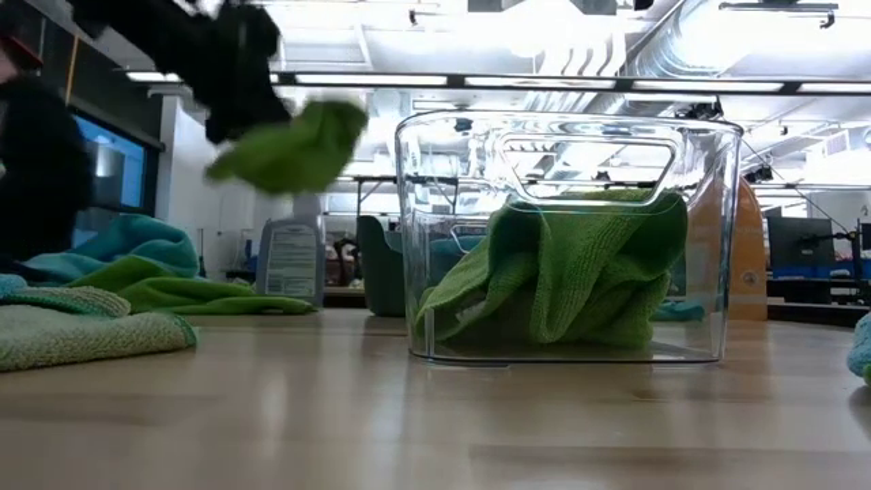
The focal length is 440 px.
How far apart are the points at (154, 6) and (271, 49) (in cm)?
11.3
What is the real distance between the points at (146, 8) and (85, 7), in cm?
5.3
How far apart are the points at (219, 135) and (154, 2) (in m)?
0.130
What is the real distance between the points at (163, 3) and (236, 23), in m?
0.107
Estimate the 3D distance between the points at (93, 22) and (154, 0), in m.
0.064
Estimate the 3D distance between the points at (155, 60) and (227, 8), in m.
0.117
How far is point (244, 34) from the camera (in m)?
0.434
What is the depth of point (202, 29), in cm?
34.5
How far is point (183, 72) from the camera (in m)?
0.413
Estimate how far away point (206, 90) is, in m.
0.433
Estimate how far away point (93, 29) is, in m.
0.412
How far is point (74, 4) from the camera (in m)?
0.391
